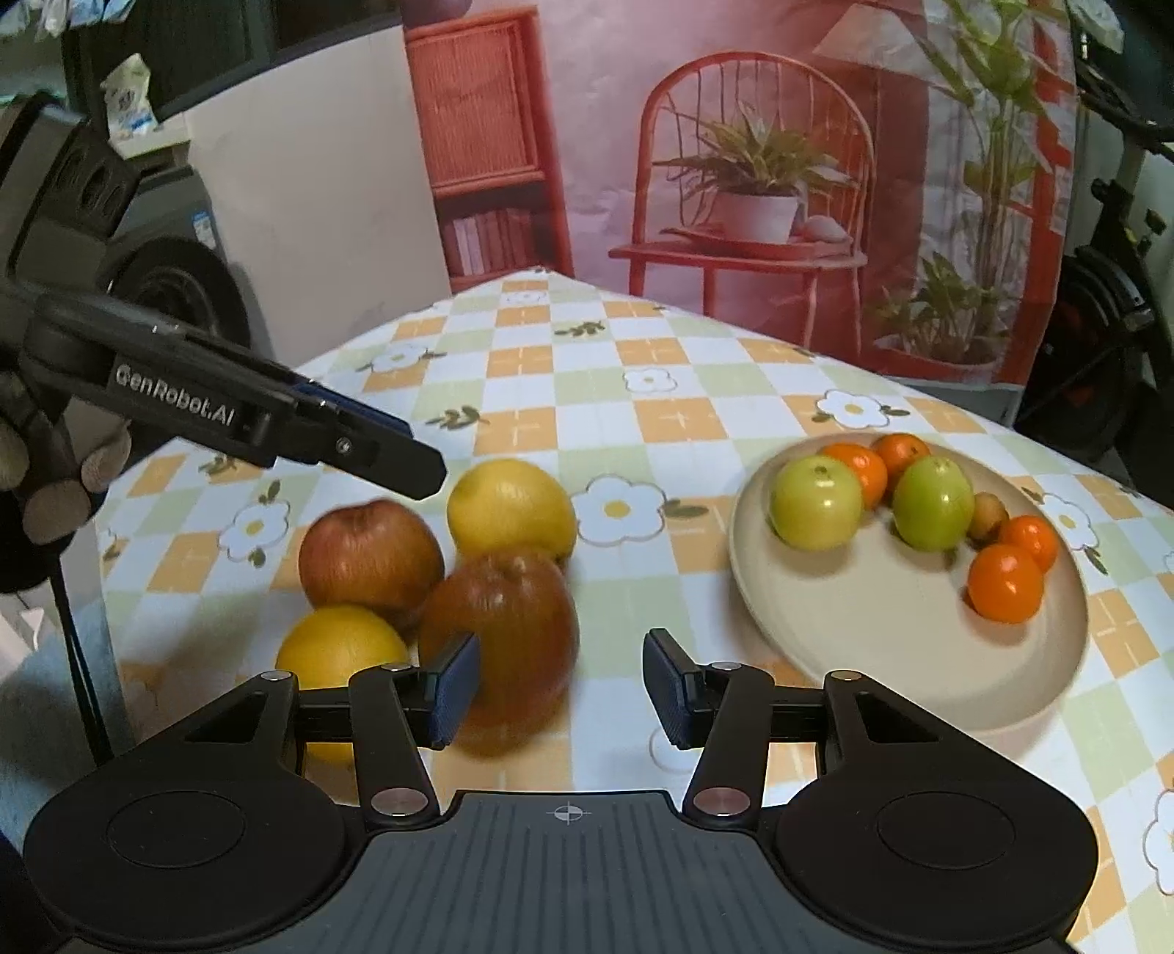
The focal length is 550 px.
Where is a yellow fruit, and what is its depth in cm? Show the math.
Position in the image: (511, 509)
Edge pixels: (447, 506), (575, 514)
Size in the image = sqrt((575 - 447)^2 + (514 - 506)^2) = 128 px
Real size ≈ 5.7 cm
Distance = focal length * real size / size in the image = 550 * 5.7 / 128 = 24.5 cm
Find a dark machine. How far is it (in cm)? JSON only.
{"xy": [169, 293], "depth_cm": 89.1}
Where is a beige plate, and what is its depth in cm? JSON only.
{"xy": [880, 630], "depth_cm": 20.8}
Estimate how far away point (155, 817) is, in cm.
4.2
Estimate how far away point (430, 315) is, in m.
0.562
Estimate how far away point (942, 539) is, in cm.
21.8
